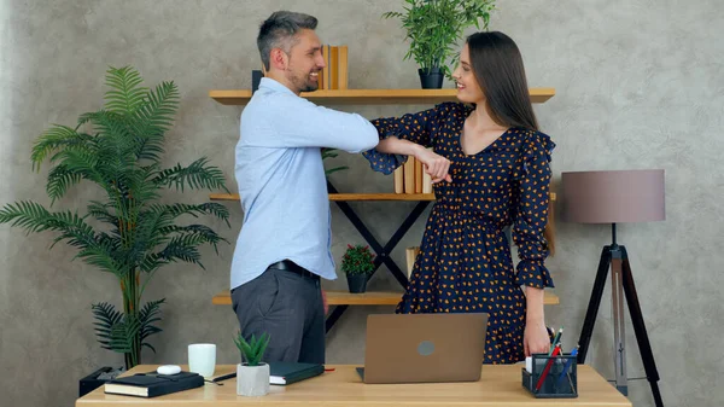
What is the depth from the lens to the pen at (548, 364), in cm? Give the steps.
Opposite edges: (559, 345), (535, 390)
Actual span parallel to the image plane ~ 12.4 cm
Apparent span = sqrt((559 - 535)**2 + (390 - 345)**2) = 51 px
Focal length ~ 840 px
Depth = focal length * actual span / apparent span = 840 * 12.4 / 51 = 204.2 cm
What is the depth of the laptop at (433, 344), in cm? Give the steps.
Opposite edges: (365, 349), (484, 348)
Actual span parallel to the image plane ~ 30.2 cm
Apparent span = sqrt((484 - 365)**2 + (349 - 348)**2) = 119 px
Depth = focal length * actual span / apparent span = 840 * 30.2 / 119 = 213.2 cm
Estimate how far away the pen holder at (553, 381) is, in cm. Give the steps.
Opposite edges: (521, 376), (577, 376)
Actual span parallel to the image plane ~ 13.4 cm
Apparent span = 577 - 521 = 56 px
Depth = focal length * actual span / apparent span = 840 * 13.4 / 56 = 201.0 cm
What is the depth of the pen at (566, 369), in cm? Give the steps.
Opposite edges: (576, 346), (559, 386)
Actual span parallel to the image plane ~ 10.6 cm
Apparent span = sqrt((576 - 559)**2 + (386 - 346)**2) = 43 px
Depth = focal length * actual span / apparent span = 840 * 10.6 / 43 = 207.1 cm
